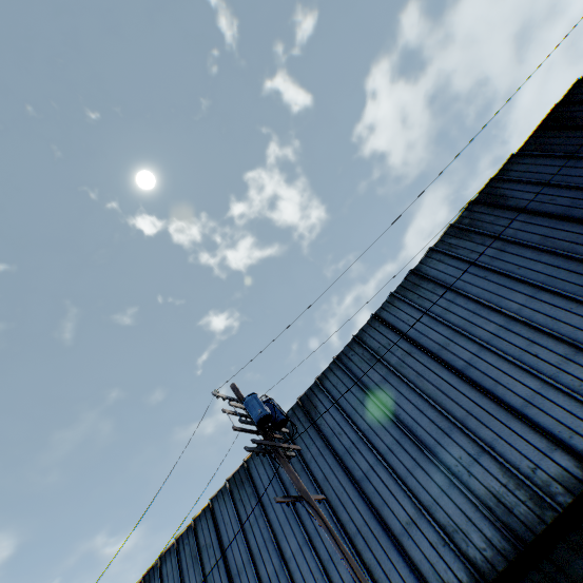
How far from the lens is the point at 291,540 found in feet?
43.7

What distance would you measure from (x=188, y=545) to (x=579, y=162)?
24995 mm

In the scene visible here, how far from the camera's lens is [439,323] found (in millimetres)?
14521

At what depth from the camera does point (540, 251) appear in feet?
44.3

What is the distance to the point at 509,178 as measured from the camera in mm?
16169

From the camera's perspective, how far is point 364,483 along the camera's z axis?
12.8 metres

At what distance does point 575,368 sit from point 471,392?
3014 millimetres

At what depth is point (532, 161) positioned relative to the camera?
1599cm

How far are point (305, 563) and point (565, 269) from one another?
14533 mm

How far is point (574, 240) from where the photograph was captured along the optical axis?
12941 millimetres

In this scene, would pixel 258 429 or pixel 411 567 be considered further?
pixel 411 567

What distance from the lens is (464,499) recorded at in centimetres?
1061

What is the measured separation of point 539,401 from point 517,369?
3.93 ft

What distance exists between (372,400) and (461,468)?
4134 millimetres

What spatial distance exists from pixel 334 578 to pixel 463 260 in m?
13.6

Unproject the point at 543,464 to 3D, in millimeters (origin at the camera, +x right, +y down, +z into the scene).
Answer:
(7328, 5067, 9946)

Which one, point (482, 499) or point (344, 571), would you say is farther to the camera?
point (344, 571)

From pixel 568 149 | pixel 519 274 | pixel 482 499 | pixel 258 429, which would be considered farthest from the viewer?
pixel 568 149

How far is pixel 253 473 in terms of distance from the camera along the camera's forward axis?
16.3 meters

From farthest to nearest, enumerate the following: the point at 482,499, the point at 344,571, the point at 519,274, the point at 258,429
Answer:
the point at 519,274 → the point at 344,571 → the point at 482,499 → the point at 258,429

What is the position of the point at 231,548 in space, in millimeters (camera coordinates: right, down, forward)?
(-2772, 11850, 14819)

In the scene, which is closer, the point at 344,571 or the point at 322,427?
the point at 344,571

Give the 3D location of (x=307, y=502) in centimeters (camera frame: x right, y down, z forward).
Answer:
(37, 498, 774)
